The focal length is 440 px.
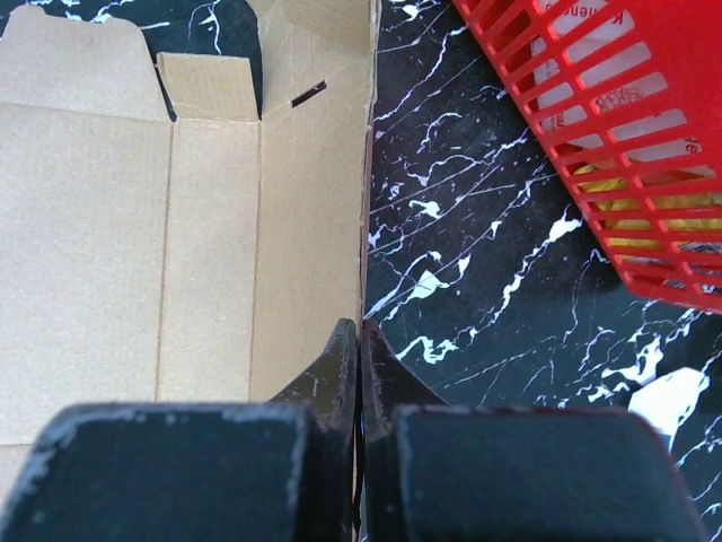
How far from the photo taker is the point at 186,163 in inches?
9.27

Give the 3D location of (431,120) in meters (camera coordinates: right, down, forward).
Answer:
(0.042, -0.099, 0.280)

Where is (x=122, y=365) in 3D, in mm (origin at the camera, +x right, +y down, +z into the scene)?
(-126, 46, 228)

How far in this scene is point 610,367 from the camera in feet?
1.048

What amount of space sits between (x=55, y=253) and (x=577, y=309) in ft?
1.054

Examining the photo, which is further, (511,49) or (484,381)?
(484,381)

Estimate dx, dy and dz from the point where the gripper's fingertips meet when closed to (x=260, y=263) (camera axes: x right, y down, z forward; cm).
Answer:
(-5.5, -2.6, 8.9)

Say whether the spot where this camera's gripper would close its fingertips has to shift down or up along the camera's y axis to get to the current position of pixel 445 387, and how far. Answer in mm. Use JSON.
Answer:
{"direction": "down", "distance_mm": 53}

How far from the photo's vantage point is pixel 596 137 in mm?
249

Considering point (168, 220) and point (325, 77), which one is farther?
point (168, 220)

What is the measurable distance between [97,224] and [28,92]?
0.240 feet

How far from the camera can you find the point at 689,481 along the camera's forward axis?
0.341 metres

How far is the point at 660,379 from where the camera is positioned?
0.324 m

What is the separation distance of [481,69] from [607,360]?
0.731ft

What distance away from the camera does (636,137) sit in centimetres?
22.1

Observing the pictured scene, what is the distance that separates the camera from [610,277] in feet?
1.044

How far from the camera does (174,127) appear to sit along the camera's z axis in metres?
0.235

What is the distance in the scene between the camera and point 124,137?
9.02 inches

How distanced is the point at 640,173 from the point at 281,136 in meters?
0.190

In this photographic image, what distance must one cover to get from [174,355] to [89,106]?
136 millimetres

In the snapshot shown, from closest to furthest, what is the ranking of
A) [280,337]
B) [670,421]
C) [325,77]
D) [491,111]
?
[325,77], [280,337], [491,111], [670,421]

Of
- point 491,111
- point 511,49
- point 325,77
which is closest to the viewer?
point 325,77

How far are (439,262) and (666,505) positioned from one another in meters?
0.256

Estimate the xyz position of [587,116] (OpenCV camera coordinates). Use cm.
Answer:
(12.0, -8.6, 23.7)

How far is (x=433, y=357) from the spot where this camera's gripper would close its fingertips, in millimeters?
145

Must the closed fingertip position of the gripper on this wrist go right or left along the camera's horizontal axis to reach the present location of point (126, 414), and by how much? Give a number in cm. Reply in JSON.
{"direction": "left", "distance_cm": 1.7}

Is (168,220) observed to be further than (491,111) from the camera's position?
No
